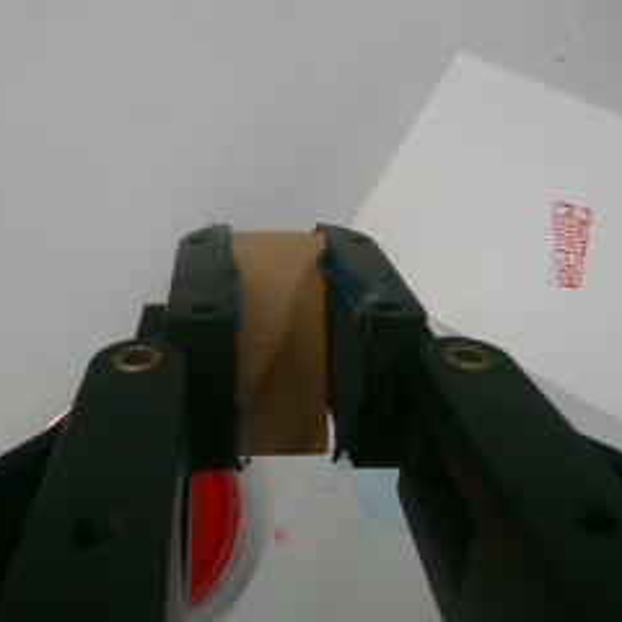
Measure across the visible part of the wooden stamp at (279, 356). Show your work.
Physical span ≈ 4.1 cm
Edges: (278, 231), (281, 454)
Apparent span = √((281 − 278)² + (454 − 231)²) = 223 px
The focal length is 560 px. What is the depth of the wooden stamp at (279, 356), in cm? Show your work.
Distance from the camera = focal length × physical span ÷ apparent span = 560 × 4.1 ÷ 223 = 10.3 cm
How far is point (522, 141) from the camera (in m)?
0.216
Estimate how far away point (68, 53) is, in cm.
25.5
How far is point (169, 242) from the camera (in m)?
0.223
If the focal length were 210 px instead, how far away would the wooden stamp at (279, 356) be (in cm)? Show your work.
Distance from the camera = focal length × physical span ÷ apparent span = 210 × 4.1 ÷ 223 = 3.9 cm
